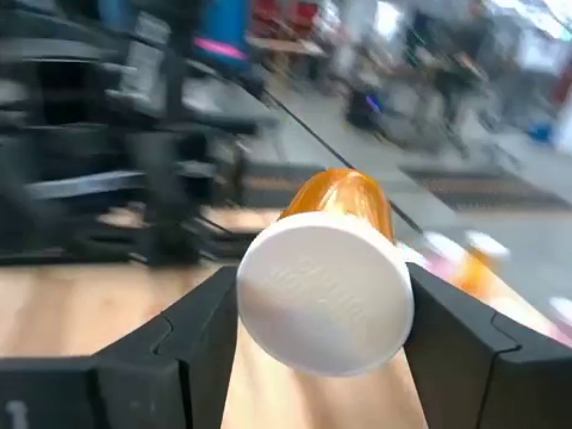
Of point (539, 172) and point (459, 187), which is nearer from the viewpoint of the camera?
point (459, 187)

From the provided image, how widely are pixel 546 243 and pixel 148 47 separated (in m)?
3.280

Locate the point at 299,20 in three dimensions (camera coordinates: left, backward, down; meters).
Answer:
(-0.191, -5.439, -2.740)

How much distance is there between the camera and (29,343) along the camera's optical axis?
1.459 ft

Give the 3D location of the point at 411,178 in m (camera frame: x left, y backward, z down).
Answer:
(-1.200, -3.713, -0.347)

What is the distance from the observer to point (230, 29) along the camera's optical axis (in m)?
0.766

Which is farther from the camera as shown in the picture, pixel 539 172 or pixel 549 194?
pixel 539 172

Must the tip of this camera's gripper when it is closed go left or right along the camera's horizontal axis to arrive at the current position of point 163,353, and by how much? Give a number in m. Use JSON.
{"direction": "left", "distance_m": 0.027}

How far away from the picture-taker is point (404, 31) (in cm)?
471.5

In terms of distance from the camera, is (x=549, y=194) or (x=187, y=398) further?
(x=549, y=194)

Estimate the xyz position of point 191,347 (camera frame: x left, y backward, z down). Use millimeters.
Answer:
(16, -63, 22)

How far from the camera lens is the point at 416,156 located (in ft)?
14.234

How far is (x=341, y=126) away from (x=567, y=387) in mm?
5137

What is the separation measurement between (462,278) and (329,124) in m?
4.808

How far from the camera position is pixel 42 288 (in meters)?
0.530

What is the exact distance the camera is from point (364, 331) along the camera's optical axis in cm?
9.4

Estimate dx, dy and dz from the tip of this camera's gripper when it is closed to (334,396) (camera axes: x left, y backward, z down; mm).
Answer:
(-49, -339, 193)

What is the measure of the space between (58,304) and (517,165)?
5.002 meters

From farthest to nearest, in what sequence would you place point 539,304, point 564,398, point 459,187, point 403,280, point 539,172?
point 539,172, point 459,187, point 539,304, point 403,280, point 564,398

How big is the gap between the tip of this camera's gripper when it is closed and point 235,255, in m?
0.560

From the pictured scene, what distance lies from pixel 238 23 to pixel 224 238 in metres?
0.421

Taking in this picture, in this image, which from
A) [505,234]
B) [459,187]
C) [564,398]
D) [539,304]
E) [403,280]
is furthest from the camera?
[459,187]

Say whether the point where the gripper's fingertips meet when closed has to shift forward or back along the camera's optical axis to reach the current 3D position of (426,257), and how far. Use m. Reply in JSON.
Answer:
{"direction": "forward", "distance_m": 0.279}

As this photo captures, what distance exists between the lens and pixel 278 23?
5524 millimetres

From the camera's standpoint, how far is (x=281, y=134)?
438.4 cm

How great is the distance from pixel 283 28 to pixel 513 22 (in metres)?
2.898

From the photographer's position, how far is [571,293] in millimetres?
2356
